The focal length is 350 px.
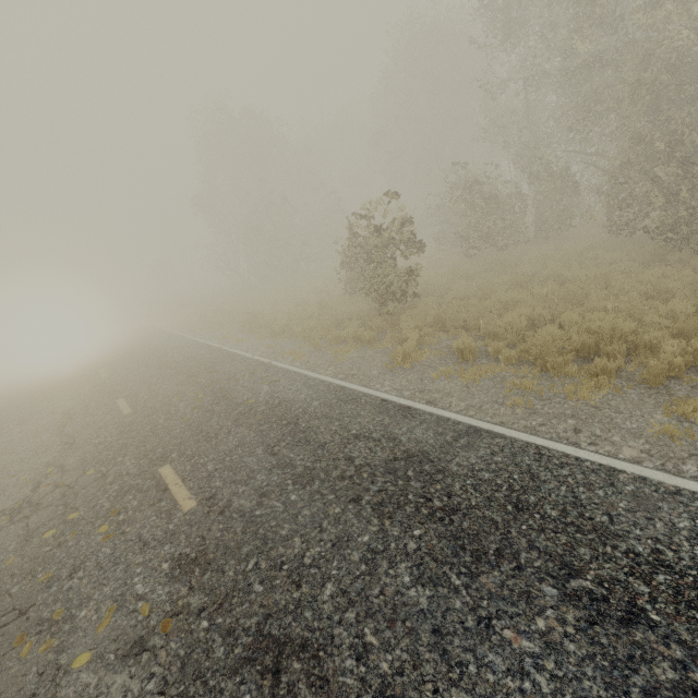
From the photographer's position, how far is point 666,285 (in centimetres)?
823

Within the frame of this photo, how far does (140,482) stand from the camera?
5.51 m

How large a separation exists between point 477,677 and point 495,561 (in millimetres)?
923

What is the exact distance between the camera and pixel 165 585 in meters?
3.62

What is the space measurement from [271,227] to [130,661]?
1093 inches

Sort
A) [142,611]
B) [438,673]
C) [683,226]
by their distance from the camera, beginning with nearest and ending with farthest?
1. [438,673]
2. [142,611]
3. [683,226]

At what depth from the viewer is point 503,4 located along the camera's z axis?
14.4 metres

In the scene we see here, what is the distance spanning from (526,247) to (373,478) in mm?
16548

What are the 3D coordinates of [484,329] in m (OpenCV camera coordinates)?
(3.21, -0.45, 8.25)

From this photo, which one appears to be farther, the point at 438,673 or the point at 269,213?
the point at 269,213

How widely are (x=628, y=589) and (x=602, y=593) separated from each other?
0.66ft

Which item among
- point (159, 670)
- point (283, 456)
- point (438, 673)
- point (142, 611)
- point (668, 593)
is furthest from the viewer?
point (283, 456)

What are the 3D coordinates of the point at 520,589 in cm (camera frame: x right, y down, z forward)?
(140, 196, 284)

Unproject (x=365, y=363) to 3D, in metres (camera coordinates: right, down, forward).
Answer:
(0.42, 0.37, 8.74)

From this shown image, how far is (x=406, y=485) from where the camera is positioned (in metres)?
4.21

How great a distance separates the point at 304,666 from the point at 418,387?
16.1ft

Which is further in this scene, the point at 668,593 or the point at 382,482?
the point at 382,482

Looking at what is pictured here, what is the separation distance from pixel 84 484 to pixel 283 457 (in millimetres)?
3524

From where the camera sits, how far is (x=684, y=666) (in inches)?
87.0

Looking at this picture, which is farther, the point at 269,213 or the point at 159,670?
the point at 269,213

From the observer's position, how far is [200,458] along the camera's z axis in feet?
18.9

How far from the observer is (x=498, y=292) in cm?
1093
